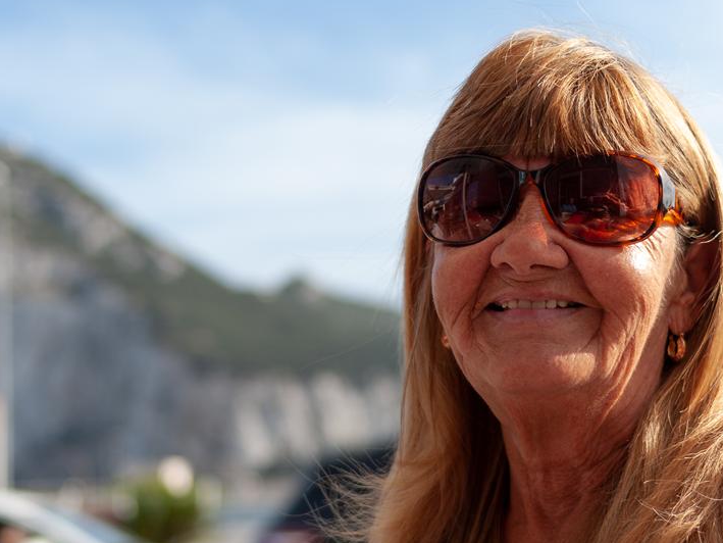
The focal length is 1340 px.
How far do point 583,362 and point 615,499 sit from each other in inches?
7.4

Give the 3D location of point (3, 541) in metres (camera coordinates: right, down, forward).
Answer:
(-2.96, 2.23, 11.08)

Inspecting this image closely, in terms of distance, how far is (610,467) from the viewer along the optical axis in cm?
195

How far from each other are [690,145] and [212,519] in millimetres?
25571

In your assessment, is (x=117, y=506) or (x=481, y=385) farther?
(x=117, y=506)

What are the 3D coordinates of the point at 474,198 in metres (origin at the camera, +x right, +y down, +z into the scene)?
(0.16, -0.10, 1.89)

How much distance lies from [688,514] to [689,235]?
427 millimetres

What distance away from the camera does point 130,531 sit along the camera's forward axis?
25.1 meters

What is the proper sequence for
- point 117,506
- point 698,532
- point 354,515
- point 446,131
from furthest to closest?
1. point 117,506
2. point 354,515
3. point 446,131
4. point 698,532

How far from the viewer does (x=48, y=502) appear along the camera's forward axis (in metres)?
14.8

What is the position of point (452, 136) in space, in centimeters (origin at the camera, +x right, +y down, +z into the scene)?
(13, -20, 198)

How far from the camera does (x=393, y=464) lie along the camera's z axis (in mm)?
2349

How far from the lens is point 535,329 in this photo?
5.99ft

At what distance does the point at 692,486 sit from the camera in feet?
5.59

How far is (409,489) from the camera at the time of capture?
7.25ft

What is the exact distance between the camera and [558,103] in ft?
6.10

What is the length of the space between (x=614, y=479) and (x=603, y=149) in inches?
18.7

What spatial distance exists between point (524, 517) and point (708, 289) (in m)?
0.47

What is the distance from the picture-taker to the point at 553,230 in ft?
6.02

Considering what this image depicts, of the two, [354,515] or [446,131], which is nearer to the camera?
[446,131]

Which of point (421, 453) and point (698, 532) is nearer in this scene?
point (698, 532)

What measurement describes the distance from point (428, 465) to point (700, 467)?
23.1 inches

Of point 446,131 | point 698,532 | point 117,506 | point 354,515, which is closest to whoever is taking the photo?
point 698,532
